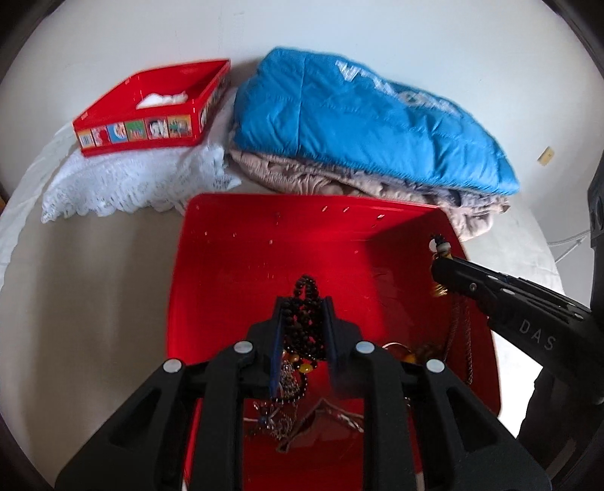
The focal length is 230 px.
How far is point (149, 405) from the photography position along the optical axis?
0.048 meters

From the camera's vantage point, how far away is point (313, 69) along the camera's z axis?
240 millimetres

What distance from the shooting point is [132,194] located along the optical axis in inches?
8.37

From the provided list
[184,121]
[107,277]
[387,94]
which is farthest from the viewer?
[387,94]

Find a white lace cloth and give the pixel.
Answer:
(132,185)

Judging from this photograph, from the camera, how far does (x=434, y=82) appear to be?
1.235ft

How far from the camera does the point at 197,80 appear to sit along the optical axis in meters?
0.357

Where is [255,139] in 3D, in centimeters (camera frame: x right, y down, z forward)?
(-5.1, -11.6, 22.4)

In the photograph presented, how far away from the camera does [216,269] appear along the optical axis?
0.684ft

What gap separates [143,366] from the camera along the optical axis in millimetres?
146

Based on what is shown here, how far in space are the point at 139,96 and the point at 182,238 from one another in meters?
0.480

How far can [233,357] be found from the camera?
0.071 m

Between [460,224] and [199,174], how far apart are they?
0.353 m

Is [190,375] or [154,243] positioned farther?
[154,243]

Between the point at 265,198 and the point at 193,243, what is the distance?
70mm

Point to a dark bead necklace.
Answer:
[307, 321]

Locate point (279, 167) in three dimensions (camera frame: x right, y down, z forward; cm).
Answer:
(-2.9, -9.8, 27.2)

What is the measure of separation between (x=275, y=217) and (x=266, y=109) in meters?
0.122

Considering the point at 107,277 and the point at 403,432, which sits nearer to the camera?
the point at 403,432
